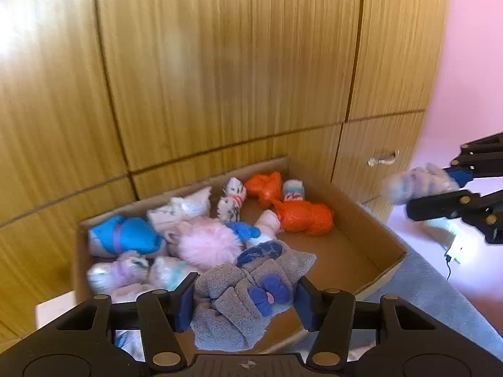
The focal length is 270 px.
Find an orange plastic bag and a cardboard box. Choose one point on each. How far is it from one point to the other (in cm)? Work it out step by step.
Orange plastic bag: at (263, 186), depth ≈ 35.8 cm
Cardboard box: at (360, 255), depth ≈ 30.8 cm
Difference across the image ≈ 14.5 cm
Depth difference = 35.8 - 30.8 = 5.0 cm
Distance = √(difference across the image² + depth difference²) = √(14.5² + 5.0²) = 15.3 cm
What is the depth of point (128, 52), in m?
0.200
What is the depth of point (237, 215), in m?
0.334
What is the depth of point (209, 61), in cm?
24.7
